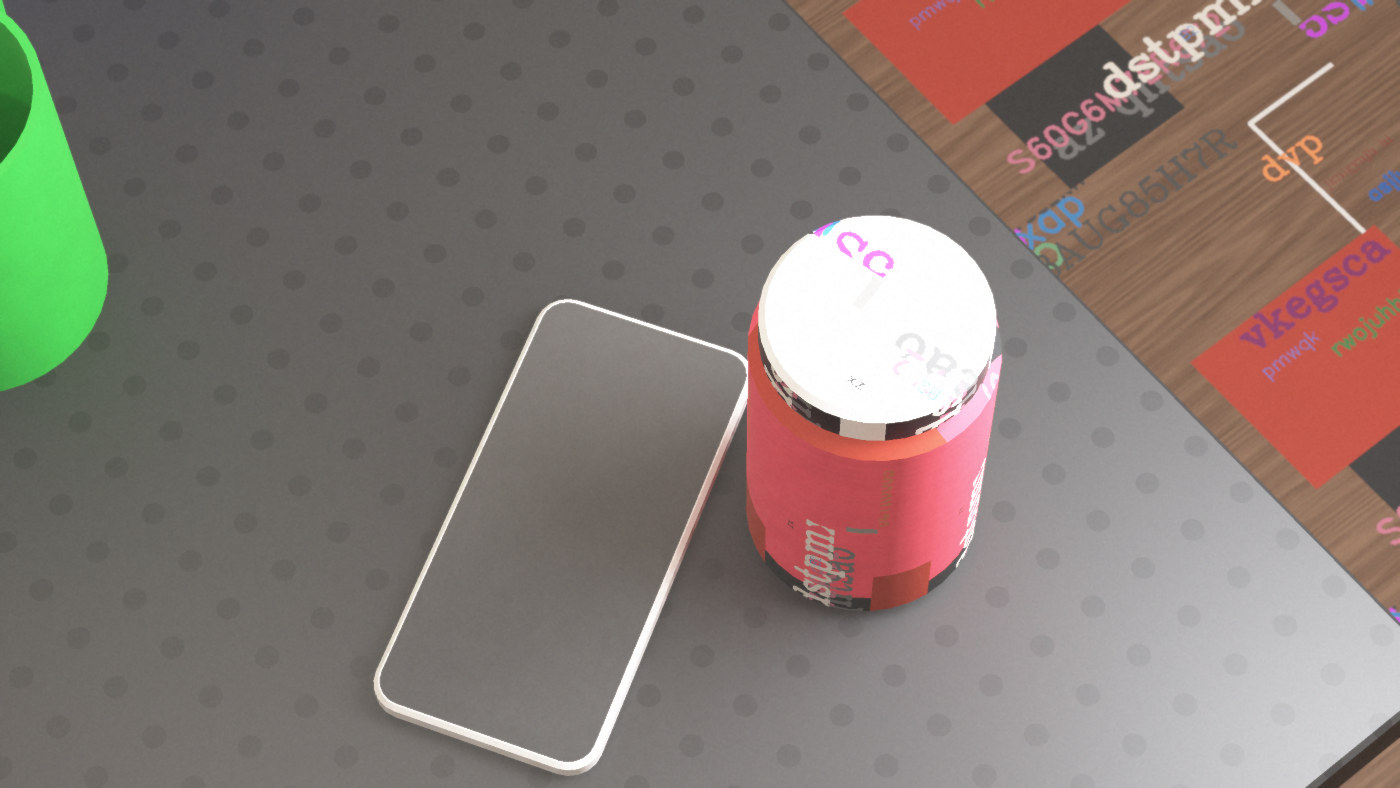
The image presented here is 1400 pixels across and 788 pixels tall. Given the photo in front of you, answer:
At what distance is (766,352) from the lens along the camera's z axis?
898 millimetres

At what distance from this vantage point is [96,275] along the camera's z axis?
1046mm

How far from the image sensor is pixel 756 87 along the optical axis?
3.601 feet

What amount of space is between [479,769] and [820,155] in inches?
9.97

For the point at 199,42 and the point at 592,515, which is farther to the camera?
the point at 199,42

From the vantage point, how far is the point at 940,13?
6.270 feet

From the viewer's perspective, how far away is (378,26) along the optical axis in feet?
3.65

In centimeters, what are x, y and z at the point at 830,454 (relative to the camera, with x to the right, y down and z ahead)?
(3.8, 1.8, 90.4)

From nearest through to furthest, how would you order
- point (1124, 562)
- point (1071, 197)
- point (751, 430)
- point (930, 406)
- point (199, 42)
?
point (930, 406) < point (751, 430) < point (1124, 562) < point (199, 42) < point (1071, 197)

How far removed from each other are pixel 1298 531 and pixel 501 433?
0.26 metres

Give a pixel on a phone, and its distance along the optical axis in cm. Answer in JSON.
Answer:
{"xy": [564, 538], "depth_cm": 100.7}

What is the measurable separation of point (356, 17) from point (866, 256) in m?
0.28

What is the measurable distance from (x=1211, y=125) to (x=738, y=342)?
88.5cm

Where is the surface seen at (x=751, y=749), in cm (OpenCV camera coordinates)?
(1.6, 11.2, 98.1)

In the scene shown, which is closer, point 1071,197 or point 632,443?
point 632,443

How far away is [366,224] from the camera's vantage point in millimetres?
1073

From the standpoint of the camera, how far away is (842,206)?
107.4 cm

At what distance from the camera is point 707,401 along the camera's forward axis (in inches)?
40.54
